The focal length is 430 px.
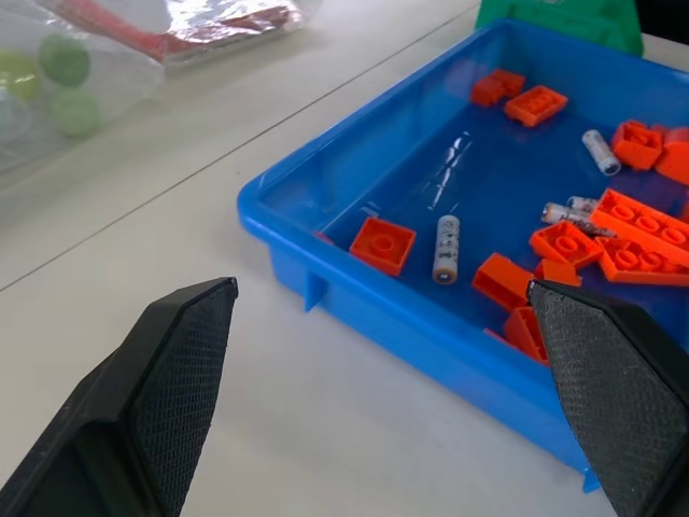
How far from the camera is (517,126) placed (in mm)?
350

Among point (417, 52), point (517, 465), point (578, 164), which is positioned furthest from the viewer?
point (417, 52)

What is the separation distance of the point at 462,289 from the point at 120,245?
0.189 m

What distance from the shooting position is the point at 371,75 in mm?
399

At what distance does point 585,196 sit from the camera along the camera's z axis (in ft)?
0.973

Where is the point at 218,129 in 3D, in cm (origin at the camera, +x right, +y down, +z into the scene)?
(-9.5, -10.0, 31.8)

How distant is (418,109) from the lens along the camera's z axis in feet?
0.959

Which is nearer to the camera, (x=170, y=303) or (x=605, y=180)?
(x=170, y=303)

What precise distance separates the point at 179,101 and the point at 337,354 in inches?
9.96

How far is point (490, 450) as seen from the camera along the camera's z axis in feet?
0.587

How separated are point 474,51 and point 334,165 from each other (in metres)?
0.193

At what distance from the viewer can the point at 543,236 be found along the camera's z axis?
252 millimetres

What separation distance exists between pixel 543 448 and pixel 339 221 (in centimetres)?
15.5

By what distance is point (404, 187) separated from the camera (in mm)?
283

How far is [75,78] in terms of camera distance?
0.271 m

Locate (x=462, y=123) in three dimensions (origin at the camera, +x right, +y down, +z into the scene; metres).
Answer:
(0.096, -0.114, 0.347)

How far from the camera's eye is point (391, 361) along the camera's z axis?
202mm

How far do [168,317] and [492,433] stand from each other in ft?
0.525

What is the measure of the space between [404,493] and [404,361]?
0.058 metres

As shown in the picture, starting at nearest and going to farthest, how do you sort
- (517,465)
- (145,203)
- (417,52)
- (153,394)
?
(153,394) < (517,465) < (145,203) < (417,52)

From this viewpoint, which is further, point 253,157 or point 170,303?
point 253,157

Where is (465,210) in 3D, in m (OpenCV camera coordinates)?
(0.078, -0.034, 0.274)

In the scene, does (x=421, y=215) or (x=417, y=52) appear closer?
(x=421, y=215)
